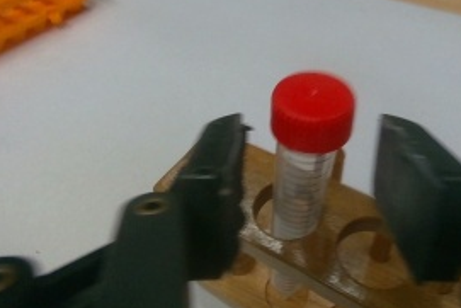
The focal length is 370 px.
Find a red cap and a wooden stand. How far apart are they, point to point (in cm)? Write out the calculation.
Red cap: pixel (312, 97), depth ≈ 8.8 cm
Wooden stand: pixel (359, 293), depth ≈ 10.0 cm
Difference across the image ≈ 5.4 cm
Depth difference = 10.0 - 8.8 = 1.2 cm
Straight-line distance = √(difference across the image² + depth difference²) = √(5.4² + 1.2²) = 5.5 cm
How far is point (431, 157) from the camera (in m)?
0.08
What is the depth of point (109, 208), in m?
0.22
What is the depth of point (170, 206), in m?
0.07
